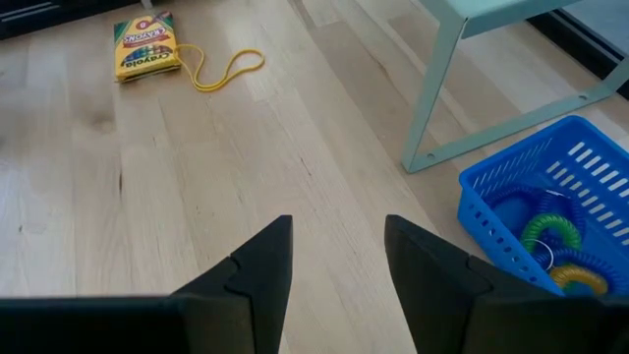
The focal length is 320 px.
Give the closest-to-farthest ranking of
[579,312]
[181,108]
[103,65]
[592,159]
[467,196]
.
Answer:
1. [579,312]
2. [467,196]
3. [592,159]
4. [181,108]
5. [103,65]

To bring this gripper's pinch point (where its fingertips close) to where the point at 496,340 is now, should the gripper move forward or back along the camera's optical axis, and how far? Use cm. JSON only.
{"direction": "back", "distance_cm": 5.5}

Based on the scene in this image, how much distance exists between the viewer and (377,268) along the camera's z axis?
245mm

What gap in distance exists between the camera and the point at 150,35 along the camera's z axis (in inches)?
15.12

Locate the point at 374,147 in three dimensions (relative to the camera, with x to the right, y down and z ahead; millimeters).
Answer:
(58, -27, 301)

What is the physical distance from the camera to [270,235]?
8.5 centimetres

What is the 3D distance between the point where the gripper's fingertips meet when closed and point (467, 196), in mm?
139

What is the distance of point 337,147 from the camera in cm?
30.3

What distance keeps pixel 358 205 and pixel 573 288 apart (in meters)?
0.160

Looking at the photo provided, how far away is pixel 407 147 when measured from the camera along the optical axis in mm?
264

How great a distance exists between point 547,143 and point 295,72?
0.808 ft

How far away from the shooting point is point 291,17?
1.323 feet

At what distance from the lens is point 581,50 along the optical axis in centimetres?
33.3

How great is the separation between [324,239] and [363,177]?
0.067 meters

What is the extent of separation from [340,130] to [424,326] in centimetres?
24.7

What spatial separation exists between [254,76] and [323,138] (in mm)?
117

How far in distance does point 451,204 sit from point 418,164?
44mm

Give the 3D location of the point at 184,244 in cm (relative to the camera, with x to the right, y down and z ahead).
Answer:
(-10.7, 5.7, 26.4)

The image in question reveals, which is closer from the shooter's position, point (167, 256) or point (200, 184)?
point (167, 256)

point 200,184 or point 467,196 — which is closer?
point 467,196

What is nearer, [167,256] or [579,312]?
[579,312]

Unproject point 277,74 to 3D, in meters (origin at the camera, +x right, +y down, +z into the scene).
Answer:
(-0.040, -0.113, 0.356)

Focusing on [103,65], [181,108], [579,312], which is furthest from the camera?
[103,65]

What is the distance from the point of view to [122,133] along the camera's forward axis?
1.072 feet

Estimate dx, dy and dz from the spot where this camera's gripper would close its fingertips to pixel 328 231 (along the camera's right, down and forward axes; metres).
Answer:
(0.002, 0.027, 0.153)

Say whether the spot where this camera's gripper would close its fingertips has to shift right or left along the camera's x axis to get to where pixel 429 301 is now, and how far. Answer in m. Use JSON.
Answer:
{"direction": "right", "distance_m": 0.017}

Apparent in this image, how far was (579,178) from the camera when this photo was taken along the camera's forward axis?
9.72 inches
